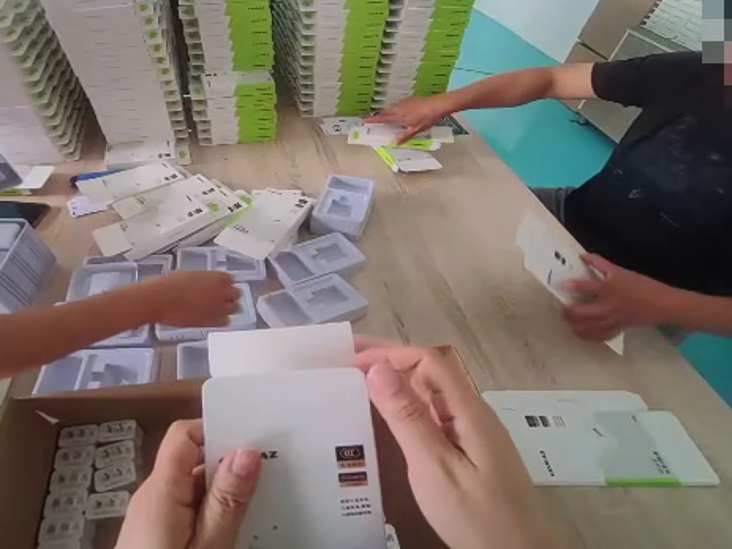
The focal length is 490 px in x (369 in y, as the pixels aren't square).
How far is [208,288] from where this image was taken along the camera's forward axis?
0.548m

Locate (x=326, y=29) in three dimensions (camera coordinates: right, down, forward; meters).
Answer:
(-0.068, -0.648, 0.878)

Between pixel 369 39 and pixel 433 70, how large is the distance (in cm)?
18.8

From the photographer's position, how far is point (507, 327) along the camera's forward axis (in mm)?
799

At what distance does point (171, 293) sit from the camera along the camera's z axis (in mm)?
515

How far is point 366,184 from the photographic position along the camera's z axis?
2.864 feet

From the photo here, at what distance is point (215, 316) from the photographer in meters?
0.591

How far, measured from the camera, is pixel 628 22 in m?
1.980

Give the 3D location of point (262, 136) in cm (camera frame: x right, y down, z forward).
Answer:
(-22.0, -38.6, 99.2)

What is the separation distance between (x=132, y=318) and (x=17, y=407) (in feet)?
0.455

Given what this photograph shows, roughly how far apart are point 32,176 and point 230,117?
16.95 inches

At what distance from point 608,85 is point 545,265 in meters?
0.657

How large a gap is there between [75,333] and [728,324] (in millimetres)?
793

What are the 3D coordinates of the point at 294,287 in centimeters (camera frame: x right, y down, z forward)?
(-11.0, 2.6, 76.6)

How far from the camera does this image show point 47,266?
28.32 inches

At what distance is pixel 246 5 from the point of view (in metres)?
0.781

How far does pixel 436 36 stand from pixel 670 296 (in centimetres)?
74.2

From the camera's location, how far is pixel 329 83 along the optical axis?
102.8cm
